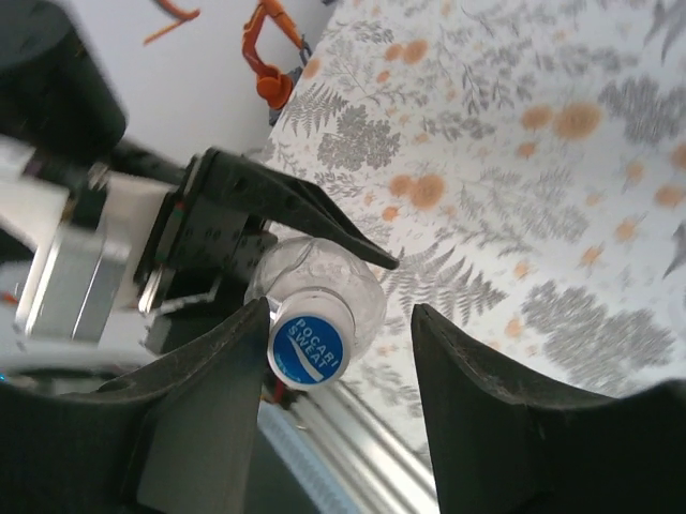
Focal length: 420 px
Input: What's the depth to the blue-topped cap at (312, 349)? Measure in cm. Round it.
Output: approximately 14 cm
Input: Report the depth value at the spot at pixel (562, 104). Measure in cm. Round it.
Output: approximately 44 cm
Input: What's farther from the viewpoint: the spot at pixel (169, 338) or the spot at pixel (330, 380)?
Output: the spot at pixel (169, 338)
Input: I want to know how far the spot at pixel (77, 255) is from the camera. Measure in cm. Round it.
Output: approximately 14 cm
Input: how far is it the blue-topped cap at (312, 349) to the spot at pixel (390, 263)
Measure in cm. Round it.
Output: approximately 12 cm
Input: how far away is the spot at pixel (77, 255) from the spot at pixel (169, 439)
Measure in cm. Round it.
Output: approximately 10 cm
Input: For this photo, is the spot at pixel (496, 326) or the spot at pixel (169, 439) closer to the camera?
Output: the spot at pixel (169, 439)
Input: What is the distance between the spot at pixel (496, 326) and the spot at pixel (562, 104), measured point to point? Measure in cm. Round it.
Output: approximately 24 cm
